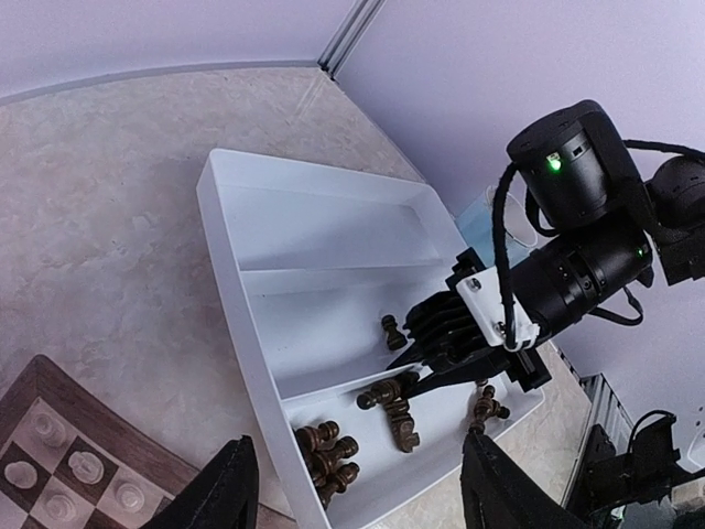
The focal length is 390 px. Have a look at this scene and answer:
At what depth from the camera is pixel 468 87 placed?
1.775 feet

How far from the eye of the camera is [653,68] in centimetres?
35.8

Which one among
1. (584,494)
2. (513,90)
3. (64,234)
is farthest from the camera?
(513,90)

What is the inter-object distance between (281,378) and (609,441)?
0.527 meters

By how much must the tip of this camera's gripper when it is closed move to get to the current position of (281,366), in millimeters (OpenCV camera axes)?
(-47, 13, 143)

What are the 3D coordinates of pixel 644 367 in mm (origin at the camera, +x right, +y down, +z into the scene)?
(487, 171, 509)

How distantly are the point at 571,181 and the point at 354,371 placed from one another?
189 millimetres

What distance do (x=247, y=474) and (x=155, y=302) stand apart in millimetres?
218

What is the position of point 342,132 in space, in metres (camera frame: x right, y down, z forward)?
(-0.016, -0.182, 0.517)

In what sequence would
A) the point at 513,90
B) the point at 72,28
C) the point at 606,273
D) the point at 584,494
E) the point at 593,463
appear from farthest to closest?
the point at 513,90, the point at 593,463, the point at 584,494, the point at 72,28, the point at 606,273

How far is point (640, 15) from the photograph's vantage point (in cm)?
33.7

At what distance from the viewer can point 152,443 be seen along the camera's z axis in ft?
0.634

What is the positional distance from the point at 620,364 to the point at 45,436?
735 millimetres

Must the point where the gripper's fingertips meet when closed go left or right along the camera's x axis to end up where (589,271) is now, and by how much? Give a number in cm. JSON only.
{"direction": "right", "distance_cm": 14.9}

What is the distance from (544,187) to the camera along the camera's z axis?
213 millimetres

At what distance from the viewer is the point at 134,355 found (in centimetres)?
23.6

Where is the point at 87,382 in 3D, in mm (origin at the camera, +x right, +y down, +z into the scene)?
(-175, 78, 207)

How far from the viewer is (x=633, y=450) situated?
354 millimetres

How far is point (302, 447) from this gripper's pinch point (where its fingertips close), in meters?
0.128

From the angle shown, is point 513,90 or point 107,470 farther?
point 513,90

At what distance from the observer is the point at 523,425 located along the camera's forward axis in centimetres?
39.6

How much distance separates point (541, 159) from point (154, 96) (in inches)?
15.61

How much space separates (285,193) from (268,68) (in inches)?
12.59

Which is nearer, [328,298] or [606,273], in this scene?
[606,273]

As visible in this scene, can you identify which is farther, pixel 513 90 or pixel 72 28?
pixel 513 90

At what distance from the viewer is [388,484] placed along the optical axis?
23.1 cm

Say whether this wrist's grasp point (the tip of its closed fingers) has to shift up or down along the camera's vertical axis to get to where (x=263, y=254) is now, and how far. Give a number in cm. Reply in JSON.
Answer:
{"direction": "up", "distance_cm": 5.8}
